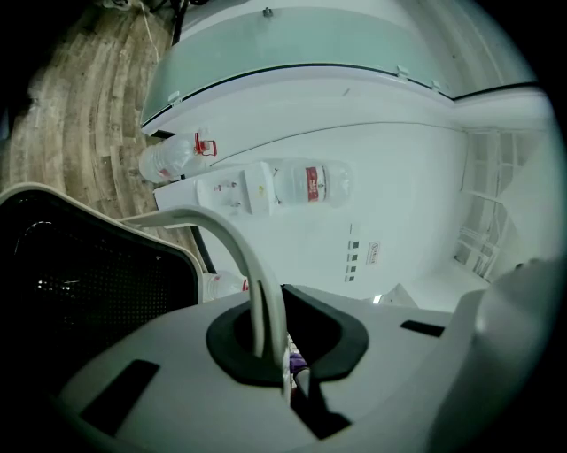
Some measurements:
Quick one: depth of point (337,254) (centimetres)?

around 107.2 centimetres

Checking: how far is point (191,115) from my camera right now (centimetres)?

around 60.2 centimetres

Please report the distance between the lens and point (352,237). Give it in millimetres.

around 1009 millimetres

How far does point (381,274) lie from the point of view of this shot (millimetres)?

around 1146 millimetres

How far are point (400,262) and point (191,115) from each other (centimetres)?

around 215.8 centimetres

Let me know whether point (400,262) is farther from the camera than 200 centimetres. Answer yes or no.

no

